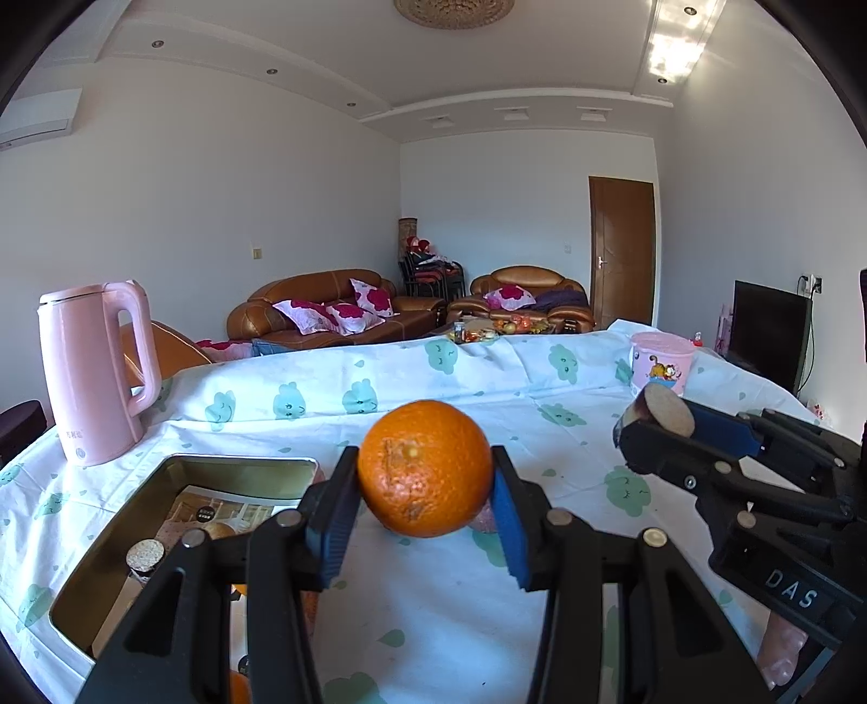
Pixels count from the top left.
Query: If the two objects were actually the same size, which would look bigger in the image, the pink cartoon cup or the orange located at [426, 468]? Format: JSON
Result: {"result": "the orange"}
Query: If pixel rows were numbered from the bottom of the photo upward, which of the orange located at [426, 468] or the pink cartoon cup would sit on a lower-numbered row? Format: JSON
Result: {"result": "the orange"}
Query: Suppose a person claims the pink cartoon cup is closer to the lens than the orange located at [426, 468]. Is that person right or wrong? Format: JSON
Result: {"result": "wrong"}
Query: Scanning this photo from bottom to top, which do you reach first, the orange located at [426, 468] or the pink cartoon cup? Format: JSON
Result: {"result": "the orange"}
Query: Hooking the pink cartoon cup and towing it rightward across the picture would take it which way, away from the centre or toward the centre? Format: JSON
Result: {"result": "away from the centre"}
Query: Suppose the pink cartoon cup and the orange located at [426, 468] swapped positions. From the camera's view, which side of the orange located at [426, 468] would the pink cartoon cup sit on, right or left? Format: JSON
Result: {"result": "left"}
